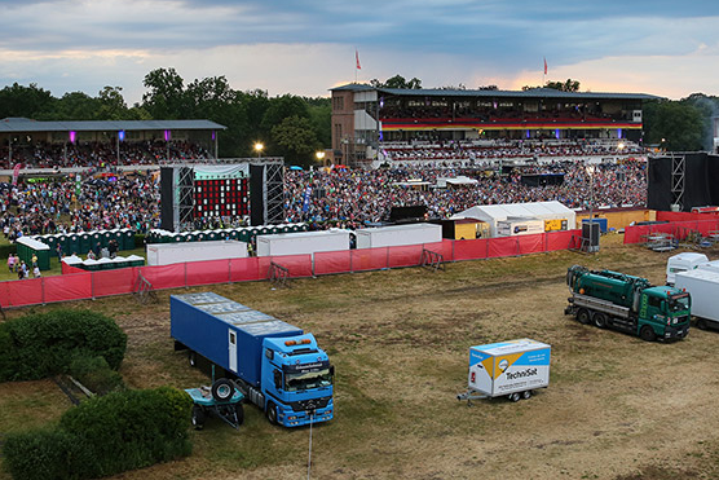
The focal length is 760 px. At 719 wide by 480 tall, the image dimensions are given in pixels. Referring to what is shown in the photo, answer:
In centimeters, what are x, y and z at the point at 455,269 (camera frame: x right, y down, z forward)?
(526, 159, 4129)

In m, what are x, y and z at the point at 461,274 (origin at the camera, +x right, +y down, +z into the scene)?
(5.38, 1.82, 40.14)

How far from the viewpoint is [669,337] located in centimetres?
2739

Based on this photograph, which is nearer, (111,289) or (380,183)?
(111,289)

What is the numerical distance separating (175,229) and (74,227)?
28.4ft

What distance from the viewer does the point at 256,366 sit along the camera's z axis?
20507 millimetres

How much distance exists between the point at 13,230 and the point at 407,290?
2743 centimetres

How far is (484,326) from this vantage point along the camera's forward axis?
30.1 metres

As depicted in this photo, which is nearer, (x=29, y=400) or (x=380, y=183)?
(x=29, y=400)

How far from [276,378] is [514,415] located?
6.57 metres

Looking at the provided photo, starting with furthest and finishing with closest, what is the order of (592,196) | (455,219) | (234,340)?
(592,196), (455,219), (234,340)

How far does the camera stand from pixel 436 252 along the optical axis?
41903 millimetres

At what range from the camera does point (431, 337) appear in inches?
1136

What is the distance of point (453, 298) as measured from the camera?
35.2 metres

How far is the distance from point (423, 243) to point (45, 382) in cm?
2261

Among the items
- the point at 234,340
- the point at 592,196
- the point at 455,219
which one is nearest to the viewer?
the point at 234,340

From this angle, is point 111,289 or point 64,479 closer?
point 64,479

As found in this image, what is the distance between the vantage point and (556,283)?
38.0 metres

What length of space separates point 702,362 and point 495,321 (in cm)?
826

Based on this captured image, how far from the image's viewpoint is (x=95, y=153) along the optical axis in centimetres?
8073

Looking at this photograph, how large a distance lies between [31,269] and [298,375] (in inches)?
1022

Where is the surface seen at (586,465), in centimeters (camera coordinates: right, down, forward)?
(524, 517, 1769)

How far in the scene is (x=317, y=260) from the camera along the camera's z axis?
38.7 m
